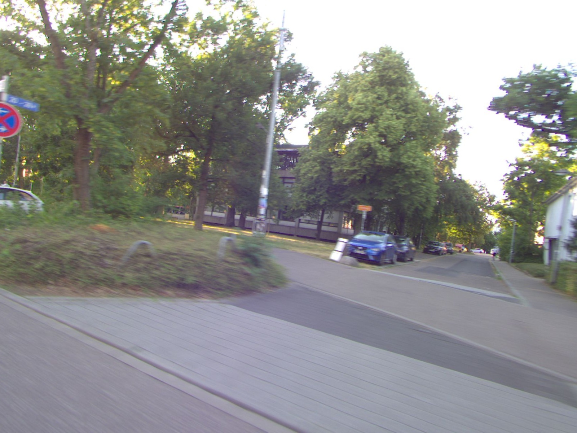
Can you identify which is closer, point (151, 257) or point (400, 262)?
point (151, 257)

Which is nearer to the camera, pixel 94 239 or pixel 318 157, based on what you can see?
pixel 94 239

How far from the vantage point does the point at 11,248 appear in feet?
19.5

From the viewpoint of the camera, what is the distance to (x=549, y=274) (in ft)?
57.8

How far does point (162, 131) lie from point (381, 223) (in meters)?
33.9

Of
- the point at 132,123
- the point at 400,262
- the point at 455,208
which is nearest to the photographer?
the point at 132,123

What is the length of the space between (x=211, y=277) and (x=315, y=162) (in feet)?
76.9

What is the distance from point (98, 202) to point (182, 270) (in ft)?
19.3

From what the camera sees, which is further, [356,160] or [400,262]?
[356,160]

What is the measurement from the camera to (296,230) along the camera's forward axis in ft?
157

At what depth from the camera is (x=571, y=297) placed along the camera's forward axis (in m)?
12.0

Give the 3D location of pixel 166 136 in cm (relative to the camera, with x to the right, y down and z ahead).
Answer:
(-661, -415, 1910)

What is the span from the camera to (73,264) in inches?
227

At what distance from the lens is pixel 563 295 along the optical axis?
12548mm

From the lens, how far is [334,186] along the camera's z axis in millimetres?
30244

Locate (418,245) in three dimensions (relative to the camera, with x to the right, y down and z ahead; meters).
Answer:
(20.81, 4.45, 57.84)

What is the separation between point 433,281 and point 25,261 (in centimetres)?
1098

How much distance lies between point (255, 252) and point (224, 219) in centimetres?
4741

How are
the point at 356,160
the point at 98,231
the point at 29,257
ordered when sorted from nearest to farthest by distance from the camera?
the point at 29,257, the point at 98,231, the point at 356,160

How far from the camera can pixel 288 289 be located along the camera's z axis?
289 inches

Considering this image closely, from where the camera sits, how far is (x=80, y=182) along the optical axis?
9.98m

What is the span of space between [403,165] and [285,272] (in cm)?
1959

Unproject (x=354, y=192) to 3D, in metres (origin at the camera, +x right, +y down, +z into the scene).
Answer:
(5.22, -1.82, 28.59)
